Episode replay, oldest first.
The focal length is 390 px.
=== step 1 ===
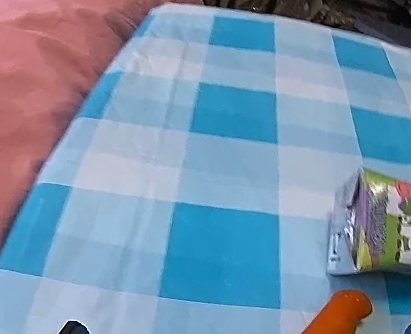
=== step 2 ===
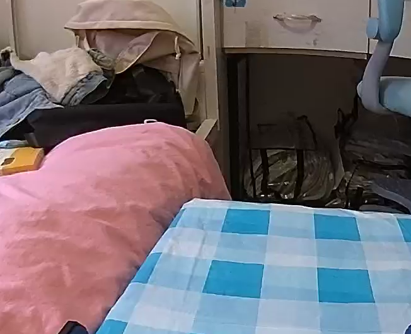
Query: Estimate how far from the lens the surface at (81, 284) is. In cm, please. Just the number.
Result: 35.5
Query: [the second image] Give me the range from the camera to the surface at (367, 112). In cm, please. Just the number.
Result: 143.8
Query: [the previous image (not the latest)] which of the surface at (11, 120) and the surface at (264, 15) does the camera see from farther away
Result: surface at (264, 15)
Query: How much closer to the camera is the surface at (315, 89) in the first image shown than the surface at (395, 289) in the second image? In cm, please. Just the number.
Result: 5.7
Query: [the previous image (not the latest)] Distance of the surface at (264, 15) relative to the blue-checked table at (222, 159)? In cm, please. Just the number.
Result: 20.5
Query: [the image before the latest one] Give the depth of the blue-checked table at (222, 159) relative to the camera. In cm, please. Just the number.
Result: 22.8
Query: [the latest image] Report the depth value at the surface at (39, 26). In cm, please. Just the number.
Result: 109.9
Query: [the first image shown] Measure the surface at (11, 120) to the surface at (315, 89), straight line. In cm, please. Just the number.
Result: 21.7
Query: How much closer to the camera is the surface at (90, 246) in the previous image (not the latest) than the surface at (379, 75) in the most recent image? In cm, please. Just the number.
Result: 59.4
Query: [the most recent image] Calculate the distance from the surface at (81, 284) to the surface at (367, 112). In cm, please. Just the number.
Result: 136.6
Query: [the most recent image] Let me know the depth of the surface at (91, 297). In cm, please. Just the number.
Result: 34.8
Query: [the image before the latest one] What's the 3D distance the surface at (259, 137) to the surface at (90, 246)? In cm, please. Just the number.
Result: 12.3
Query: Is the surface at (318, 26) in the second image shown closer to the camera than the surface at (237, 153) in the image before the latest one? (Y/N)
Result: N
